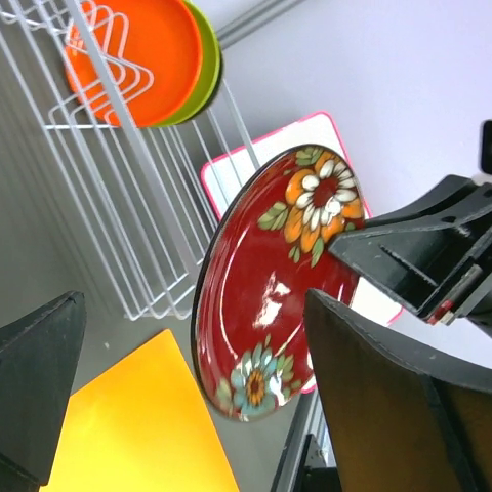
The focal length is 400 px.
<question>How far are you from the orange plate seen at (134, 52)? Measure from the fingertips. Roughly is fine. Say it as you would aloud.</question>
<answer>Thirty-seven centimetres.</answer>
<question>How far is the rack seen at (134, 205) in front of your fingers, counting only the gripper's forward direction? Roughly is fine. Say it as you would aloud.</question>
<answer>Twenty-six centimetres.</answer>
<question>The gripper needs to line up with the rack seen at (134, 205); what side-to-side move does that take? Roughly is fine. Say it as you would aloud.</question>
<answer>Seven centimetres to the left.</answer>
